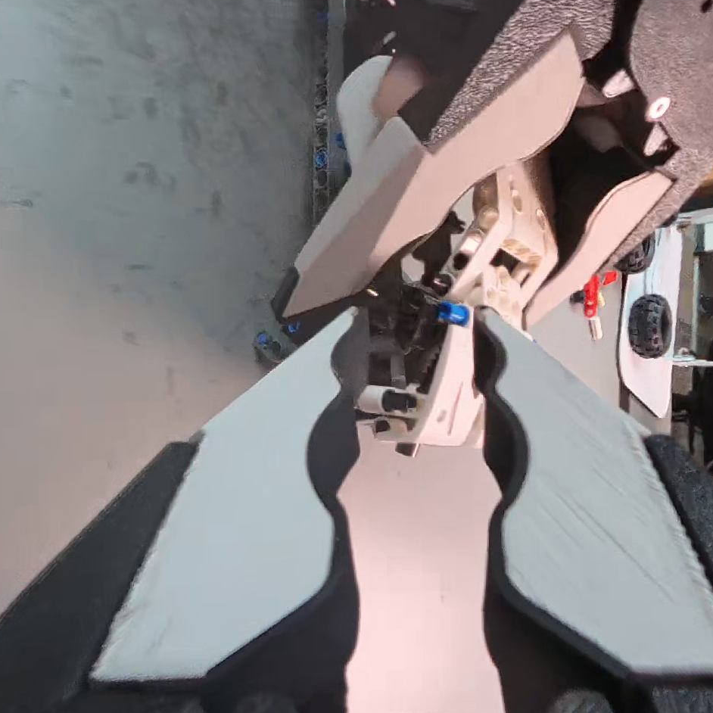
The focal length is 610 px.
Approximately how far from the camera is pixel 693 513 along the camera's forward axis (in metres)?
0.076

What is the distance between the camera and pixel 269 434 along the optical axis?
9.7 centimetres

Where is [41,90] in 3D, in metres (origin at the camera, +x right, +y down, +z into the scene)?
(-0.077, -0.066, 0.166)

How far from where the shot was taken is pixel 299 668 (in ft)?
0.229

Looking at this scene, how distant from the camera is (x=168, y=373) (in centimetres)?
18.9

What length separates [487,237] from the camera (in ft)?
0.548

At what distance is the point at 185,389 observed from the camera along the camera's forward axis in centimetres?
19.3

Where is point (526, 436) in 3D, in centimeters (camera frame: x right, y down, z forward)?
(2.7, 1.3, 9.3)

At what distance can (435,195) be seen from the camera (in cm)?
15.4

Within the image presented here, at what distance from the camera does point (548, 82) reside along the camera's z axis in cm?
14.1

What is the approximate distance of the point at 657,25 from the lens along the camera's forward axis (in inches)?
5.31
